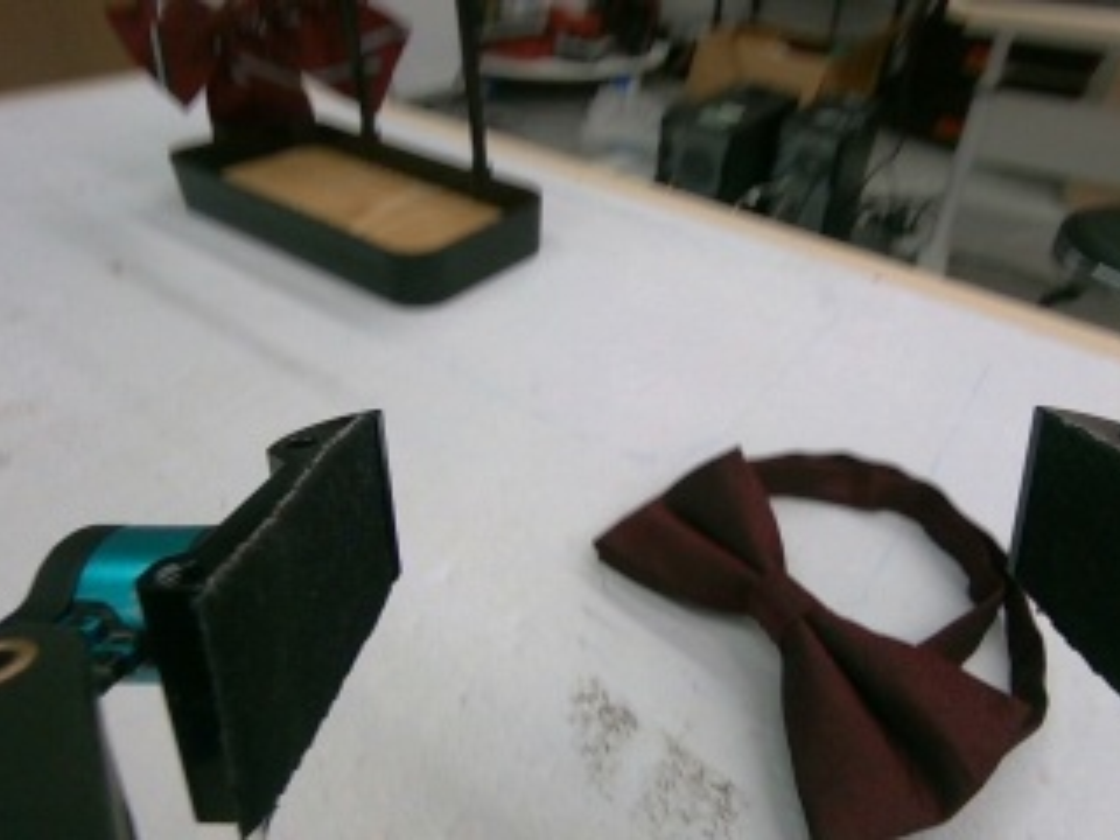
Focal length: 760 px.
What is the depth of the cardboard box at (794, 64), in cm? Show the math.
Actual size: about 61.1 cm
Endpoints: (695, 62), (880, 67)
Size in the image = sqrt((880 - 695)^2 + (67 - 62)^2) = 185 px
Distance from the camera = focal length * actual size / size in the image = 760 * 61.1 / 185 = 251.0 cm
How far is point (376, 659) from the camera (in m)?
0.205
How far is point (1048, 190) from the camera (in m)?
2.382
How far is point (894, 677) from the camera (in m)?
0.183
